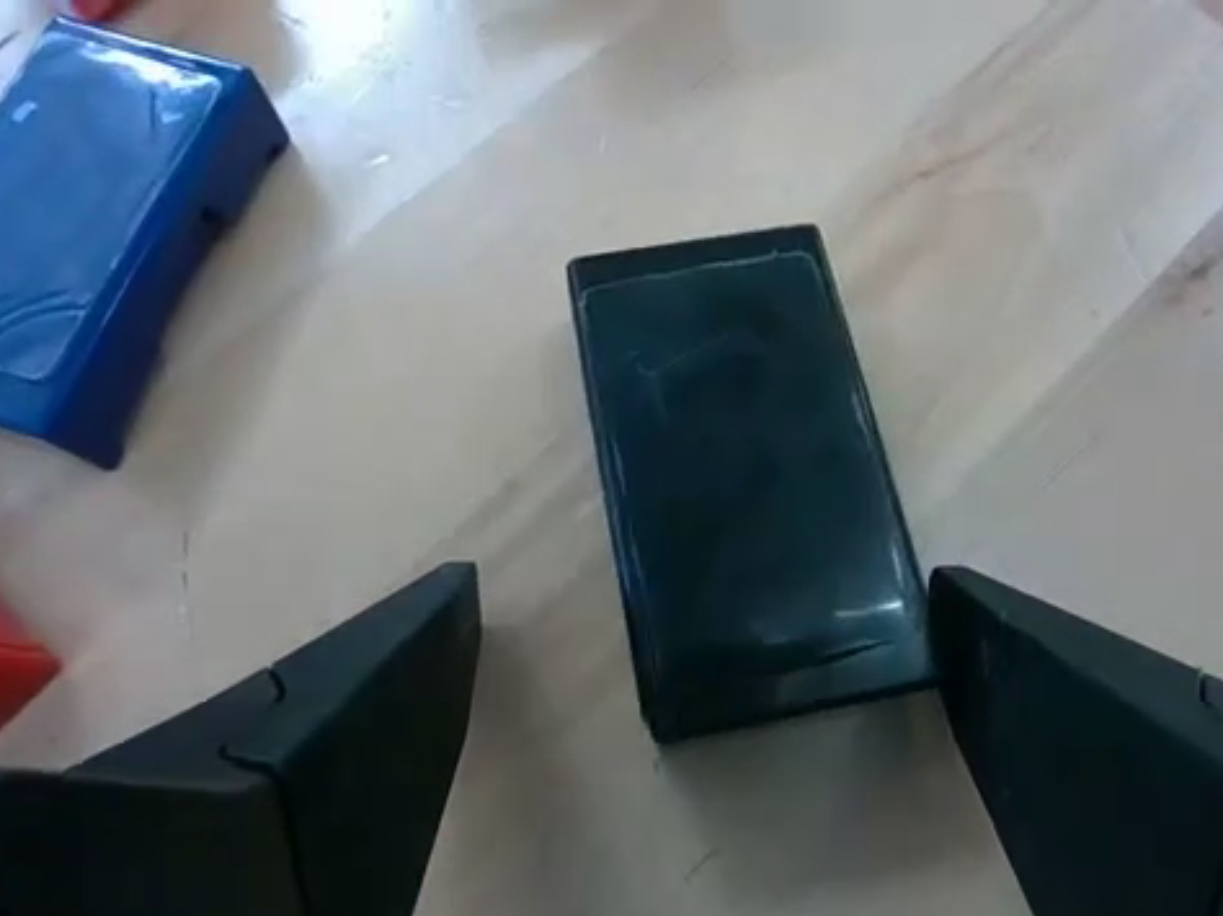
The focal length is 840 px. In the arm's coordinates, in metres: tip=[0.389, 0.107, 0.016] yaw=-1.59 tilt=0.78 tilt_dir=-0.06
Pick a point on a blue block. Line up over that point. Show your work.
Blue block: at (14, 305)
Spot straight below the gripper: (701, 616)
Error right in the image ≈ -0.089 m
Error up in the image ≈ 0.034 m
Image right, in the arm's axes = (cos(yaw), sin(yaw)) = (cos(-1.59), sin(-1.59)) = (-0.019, -1.000)
Image up, in the arm's axes = (-sin(yaw), cos(yaw)) = (1.000, -0.019)
Move = error right × image right + error up × image up = -0.089 × (-0.019, -1.000) + 0.034 × (1.000, -0.019) = (0.036, 0.088) m
New position = tip + move = (0.389, 0.107) + (0.036, 0.088) = (0.425, 0.195) m
Distance to move = √(0.036² + 0.088²) = 0.095 m
Lined up before moving (within 0.02 m)? 0.095 ≥ 0.02, so no
